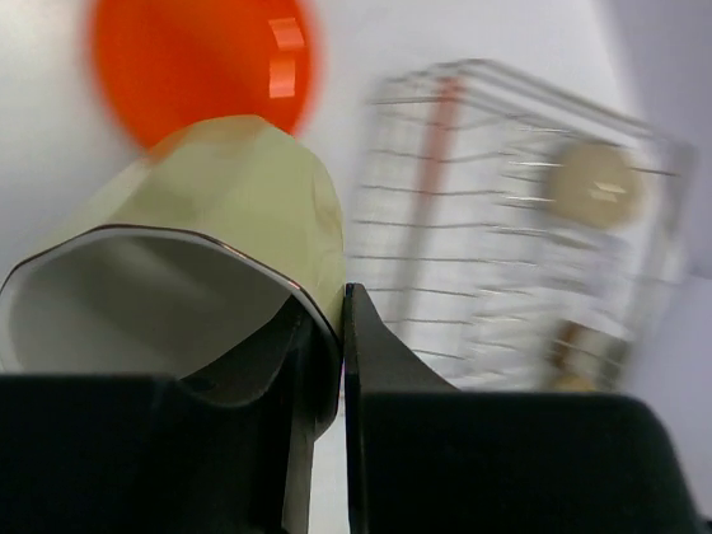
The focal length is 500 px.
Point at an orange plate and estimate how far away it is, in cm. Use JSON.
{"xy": [201, 31], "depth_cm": 31.8}
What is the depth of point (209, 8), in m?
0.317
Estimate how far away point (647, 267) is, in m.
0.861
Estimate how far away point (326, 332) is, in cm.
10.2
